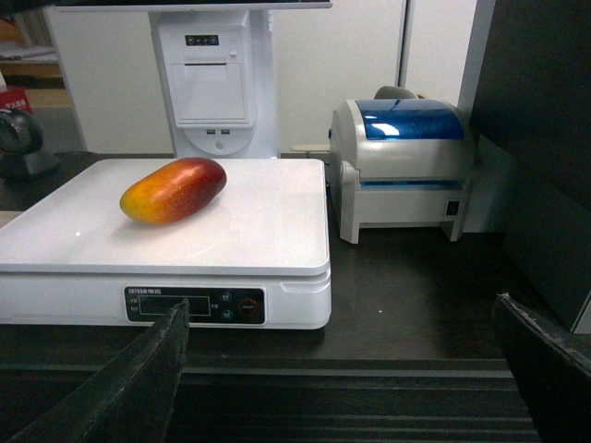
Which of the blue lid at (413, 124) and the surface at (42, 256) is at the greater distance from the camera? blue lid at (413, 124)
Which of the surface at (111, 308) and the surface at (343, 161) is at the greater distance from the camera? surface at (343, 161)
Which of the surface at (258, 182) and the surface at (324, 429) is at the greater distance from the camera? surface at (258, 182)
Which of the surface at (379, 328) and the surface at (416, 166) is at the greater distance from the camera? surface at (416, 166)
